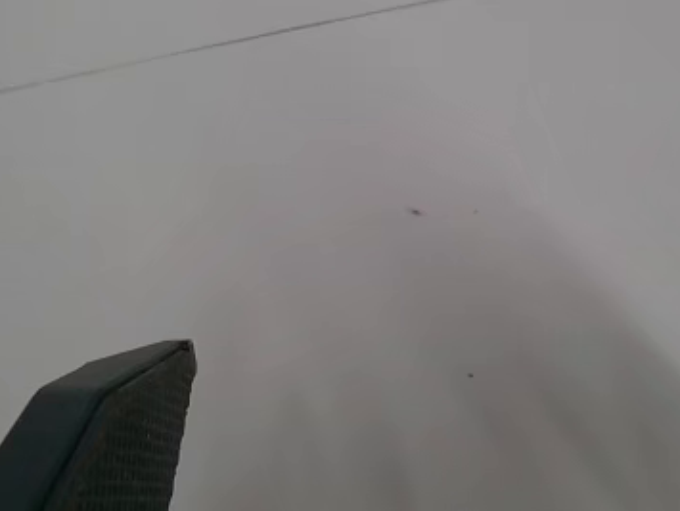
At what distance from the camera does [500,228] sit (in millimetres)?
163

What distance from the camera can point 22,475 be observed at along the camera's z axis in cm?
6.5

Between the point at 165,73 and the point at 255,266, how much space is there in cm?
7.1

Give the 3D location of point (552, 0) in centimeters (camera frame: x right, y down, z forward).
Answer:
(6.1, -7.2, 21.5)

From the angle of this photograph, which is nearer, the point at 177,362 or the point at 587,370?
the point at 177,362

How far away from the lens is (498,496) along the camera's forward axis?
0.405 feet

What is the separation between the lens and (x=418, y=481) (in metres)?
0.127

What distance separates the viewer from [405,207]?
16.8cm

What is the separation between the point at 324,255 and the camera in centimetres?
16.1

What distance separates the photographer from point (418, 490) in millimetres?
126

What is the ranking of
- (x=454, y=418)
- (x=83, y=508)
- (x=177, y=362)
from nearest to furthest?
1. (x=83, y=508)
2. (x=177, y=362)
3. (x=454, y=418)

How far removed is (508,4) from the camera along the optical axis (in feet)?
0.708

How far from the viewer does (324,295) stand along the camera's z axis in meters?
0.154

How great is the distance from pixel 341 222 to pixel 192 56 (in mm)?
73

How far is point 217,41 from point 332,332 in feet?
0.333

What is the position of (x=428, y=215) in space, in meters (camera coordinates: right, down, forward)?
(0.019, -0.009, 0.167)

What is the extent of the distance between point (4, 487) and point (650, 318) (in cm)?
12.1

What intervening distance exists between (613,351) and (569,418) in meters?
0.018

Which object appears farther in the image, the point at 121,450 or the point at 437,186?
the point at 437,186

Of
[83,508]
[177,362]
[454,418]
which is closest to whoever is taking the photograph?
[83,508]

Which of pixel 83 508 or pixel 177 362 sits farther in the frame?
pixel 177 362

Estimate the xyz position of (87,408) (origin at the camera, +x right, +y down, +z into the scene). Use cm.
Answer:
(-2.4, 1.5, 7.2)

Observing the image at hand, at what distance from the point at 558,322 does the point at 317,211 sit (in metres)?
0.058
